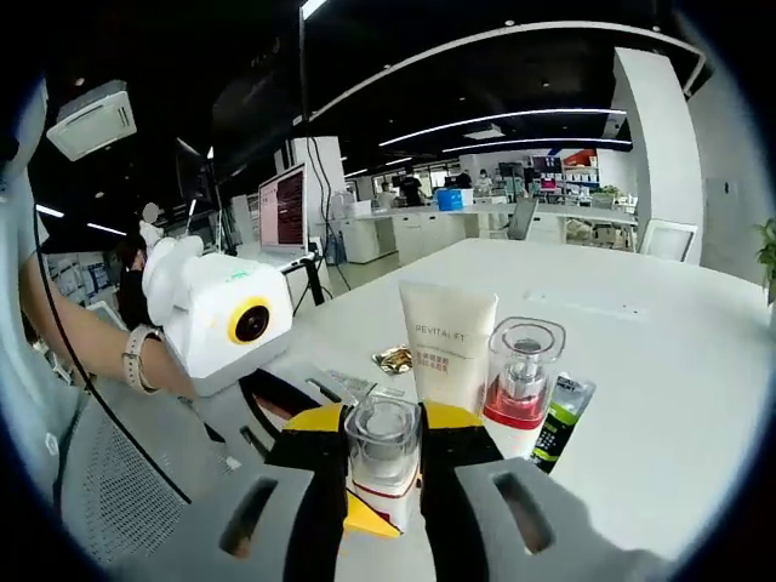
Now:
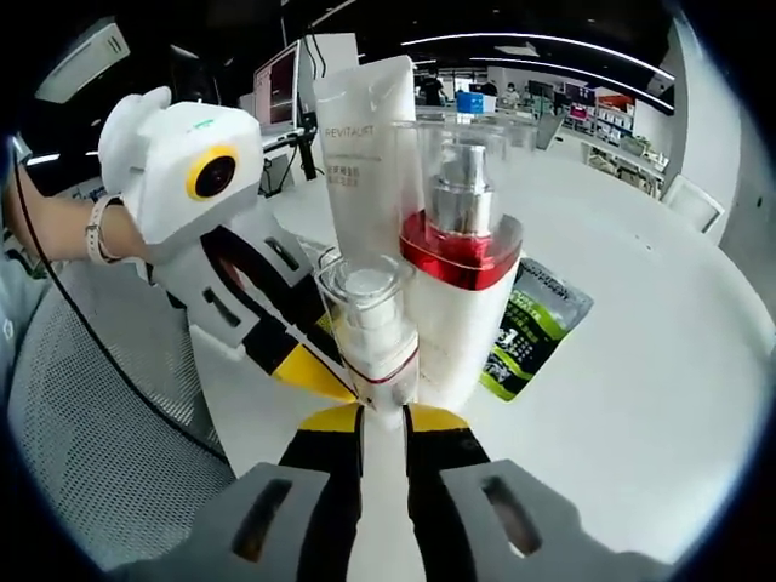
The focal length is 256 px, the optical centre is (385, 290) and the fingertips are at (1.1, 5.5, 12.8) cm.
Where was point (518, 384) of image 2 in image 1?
[548, 466]
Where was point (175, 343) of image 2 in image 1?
[215, 472]
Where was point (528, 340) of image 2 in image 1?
[549, 432]
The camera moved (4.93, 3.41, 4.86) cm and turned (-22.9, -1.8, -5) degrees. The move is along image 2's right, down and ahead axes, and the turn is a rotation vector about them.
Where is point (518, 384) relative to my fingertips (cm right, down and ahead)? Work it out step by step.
In image 1: (548, 466)
Lens distortion: too large to triangulate
Depth by eye ~ 16.1 cm
Right of the camera ~ 9.8 cm
Down from the camera ~ 6.9 cm
From the fingertips = (right, down, depth) - fingertips = (9.8, 6.9, 16.1) - (1.1, 5.5, 12.8) = (8.7, 1.4, 3.3) cm
Would closing now pinch that exact spot? no
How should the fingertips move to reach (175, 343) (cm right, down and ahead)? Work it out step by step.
In image 1: (215, 472)
Lens distortion: too large to triangulate
Depth by eye ~ 21.5 cm
Right of the camera ~ -24.0 cm
Down from the camera ~ 6.1 cm
From the fingertips = (right, down, depth) - fingertips = (-24.0, 6.1, 21.5) - (1.1, 5.5, 12.8) = (-25.1, 0.6, 8.7) cm
Would closing now pinch that exact spot? no
